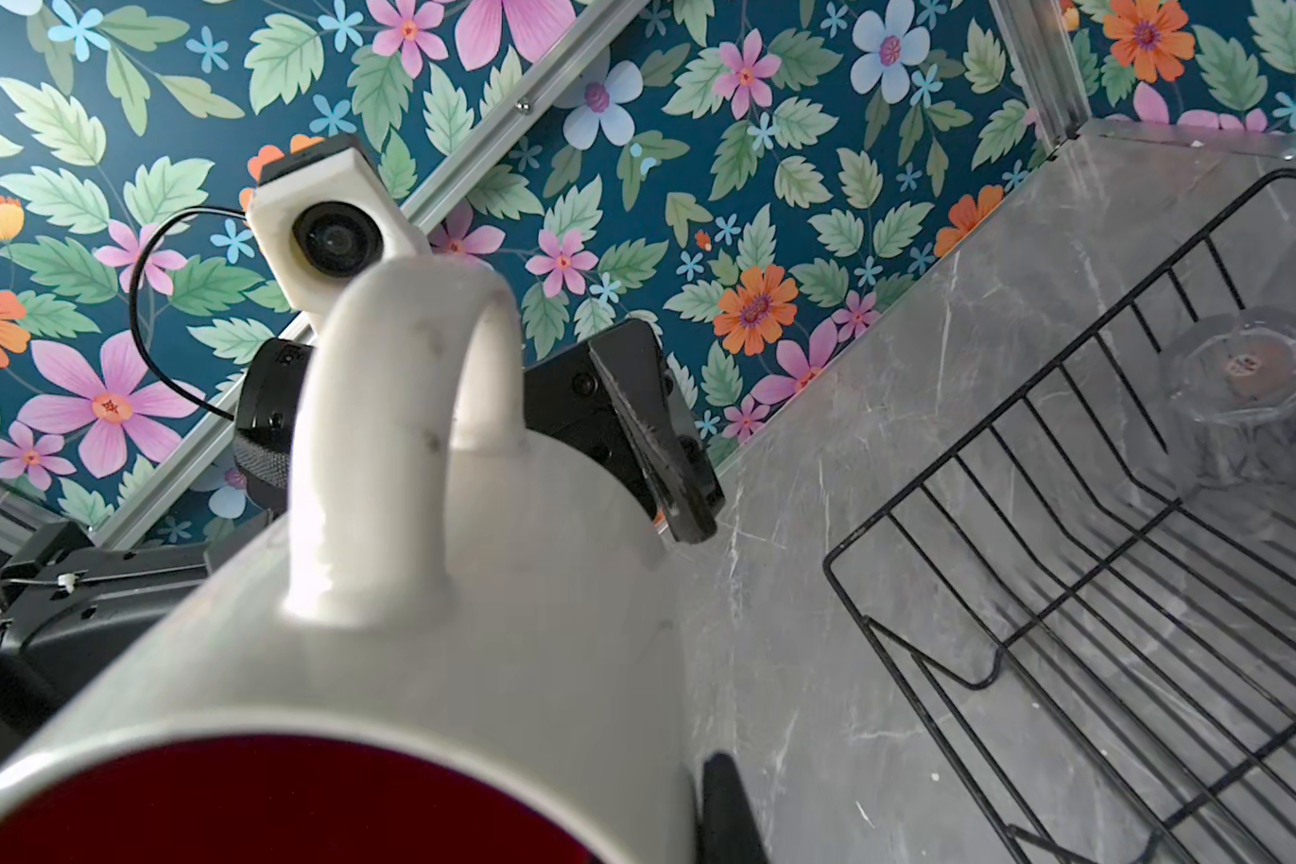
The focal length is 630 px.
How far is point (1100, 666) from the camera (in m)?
0.37
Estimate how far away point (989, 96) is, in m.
0.69
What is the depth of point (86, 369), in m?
0.57
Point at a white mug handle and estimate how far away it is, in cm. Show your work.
Location: (411, 390)
Endpoints: (383, 623), (434, 258)
Span in the image = √((434 - 383)² + (623 - 258)²) = 369 px
True span ≈ 3.9 cm
Distance from the camera = focal length · true span / span in the image = 630 · 3.9 / 369 = 6.7 cm
